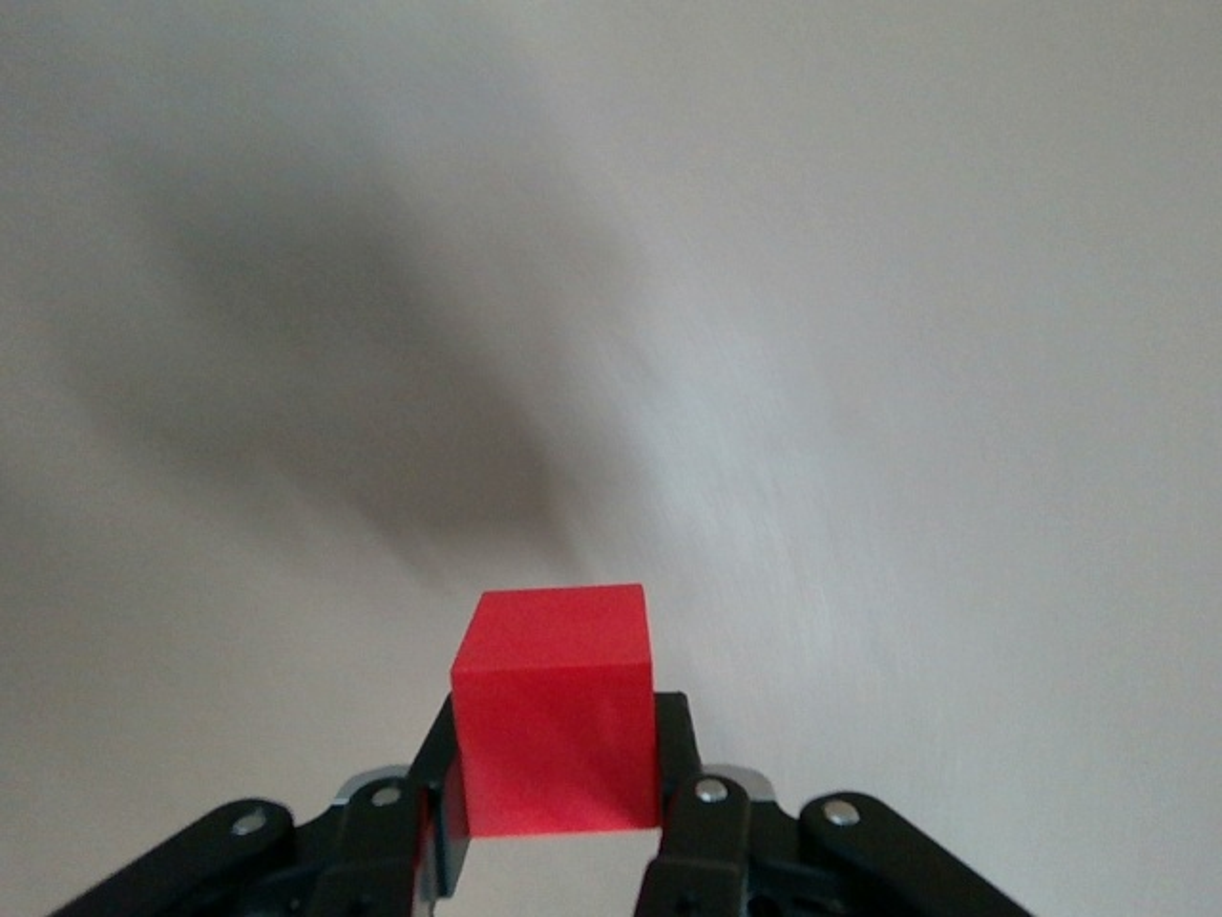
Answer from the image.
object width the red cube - 3.3 cm
